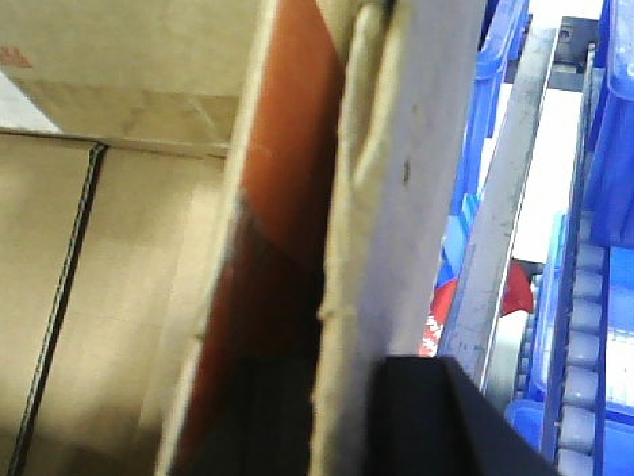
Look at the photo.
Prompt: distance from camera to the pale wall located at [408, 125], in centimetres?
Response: ~10.4 centimetres

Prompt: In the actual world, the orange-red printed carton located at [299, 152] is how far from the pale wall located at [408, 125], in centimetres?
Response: ~2.7 centimetres

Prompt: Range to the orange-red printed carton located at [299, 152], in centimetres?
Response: ~12.4 centimetres

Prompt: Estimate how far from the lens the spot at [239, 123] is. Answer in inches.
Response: ~4.2 inches

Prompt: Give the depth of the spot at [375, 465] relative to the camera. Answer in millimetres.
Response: ~85 millimetres

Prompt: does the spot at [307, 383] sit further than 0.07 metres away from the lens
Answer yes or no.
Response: Yes

